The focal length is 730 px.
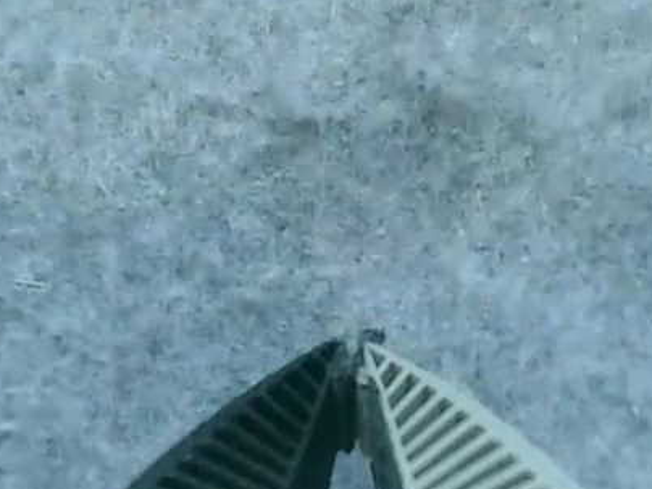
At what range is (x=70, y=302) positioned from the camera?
0.141 meters

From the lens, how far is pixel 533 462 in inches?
3.55

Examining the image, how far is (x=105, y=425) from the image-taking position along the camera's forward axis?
137mm

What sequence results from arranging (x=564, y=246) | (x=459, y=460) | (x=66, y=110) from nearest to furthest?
(x=459, y=460) < (x=564, y=246) < (x=66, y=110)

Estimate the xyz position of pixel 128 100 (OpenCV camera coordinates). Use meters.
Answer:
(-0.037, -0.027, 0.143)

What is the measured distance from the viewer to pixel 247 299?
13.5cm

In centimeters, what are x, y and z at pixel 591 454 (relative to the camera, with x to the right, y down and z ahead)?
(4.5, 3.6, 12.1)

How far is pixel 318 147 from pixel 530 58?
0.136 feet

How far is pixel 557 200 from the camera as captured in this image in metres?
0.125

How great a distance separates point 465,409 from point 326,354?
31 millimetres

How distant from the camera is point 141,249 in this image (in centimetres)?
13.9

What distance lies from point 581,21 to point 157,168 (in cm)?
8.2

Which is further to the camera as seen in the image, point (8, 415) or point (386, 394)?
point (8, 415)

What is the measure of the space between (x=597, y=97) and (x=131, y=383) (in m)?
0.099

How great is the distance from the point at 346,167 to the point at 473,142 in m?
0.024

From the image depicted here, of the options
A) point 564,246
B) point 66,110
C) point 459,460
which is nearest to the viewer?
point 459,460

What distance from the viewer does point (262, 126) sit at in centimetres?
13.7

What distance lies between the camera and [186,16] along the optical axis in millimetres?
142

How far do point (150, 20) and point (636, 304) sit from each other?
10.4 cm

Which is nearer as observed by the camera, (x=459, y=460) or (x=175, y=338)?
(x=459, y=460)

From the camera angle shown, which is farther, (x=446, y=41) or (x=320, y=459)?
(x=446, y=41)

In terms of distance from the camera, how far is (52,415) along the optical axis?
13.9cm

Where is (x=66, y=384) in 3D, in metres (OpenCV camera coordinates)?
(-0.047, 0.026, 0.139)
